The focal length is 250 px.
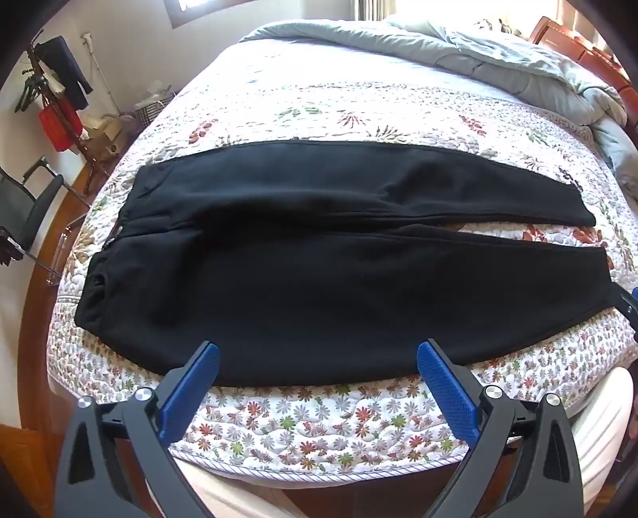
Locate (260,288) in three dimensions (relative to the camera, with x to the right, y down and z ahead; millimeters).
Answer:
(-59, 18, 245)

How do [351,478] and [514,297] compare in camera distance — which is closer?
[351,478]

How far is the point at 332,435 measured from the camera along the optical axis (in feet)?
0.60

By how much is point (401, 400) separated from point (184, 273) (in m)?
0.27

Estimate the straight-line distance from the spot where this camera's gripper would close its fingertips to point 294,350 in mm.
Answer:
99

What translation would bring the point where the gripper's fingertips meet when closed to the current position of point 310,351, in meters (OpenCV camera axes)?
(-0.008, 0.039, 0.087)

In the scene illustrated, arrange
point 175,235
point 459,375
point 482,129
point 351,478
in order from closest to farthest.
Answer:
point 459,375 → point 351,478 → point 175,235 → point 482,129

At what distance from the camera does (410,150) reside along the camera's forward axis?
330 millimetres

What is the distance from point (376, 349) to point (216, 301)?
169 mm

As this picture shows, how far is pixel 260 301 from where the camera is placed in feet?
0.79

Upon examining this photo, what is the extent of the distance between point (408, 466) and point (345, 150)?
409 mm

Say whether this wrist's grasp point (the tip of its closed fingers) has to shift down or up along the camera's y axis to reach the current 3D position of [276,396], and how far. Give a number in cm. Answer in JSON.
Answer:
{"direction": "down", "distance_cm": 8.2}

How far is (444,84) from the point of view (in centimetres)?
51.4

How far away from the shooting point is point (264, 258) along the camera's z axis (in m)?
0.26

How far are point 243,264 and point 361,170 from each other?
202 mm

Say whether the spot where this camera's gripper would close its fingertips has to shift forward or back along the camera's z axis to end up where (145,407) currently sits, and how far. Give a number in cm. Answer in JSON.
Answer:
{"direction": "back", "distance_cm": 7.5}

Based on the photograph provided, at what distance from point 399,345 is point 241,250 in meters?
0.19

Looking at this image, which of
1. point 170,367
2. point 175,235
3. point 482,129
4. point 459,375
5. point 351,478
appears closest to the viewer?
point 459,375

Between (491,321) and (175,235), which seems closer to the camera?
(491,321)

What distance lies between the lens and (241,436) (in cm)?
18.2

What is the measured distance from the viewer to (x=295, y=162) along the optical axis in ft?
1.09

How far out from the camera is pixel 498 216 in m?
0.27

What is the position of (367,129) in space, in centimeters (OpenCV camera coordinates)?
(8.8, -25.5, 38.1)

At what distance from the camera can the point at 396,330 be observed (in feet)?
0.73

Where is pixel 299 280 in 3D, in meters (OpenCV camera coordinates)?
(-0.019, 0.010, 0.247)

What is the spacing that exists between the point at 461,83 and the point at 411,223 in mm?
719

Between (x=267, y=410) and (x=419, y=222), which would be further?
(x=419, y=222)
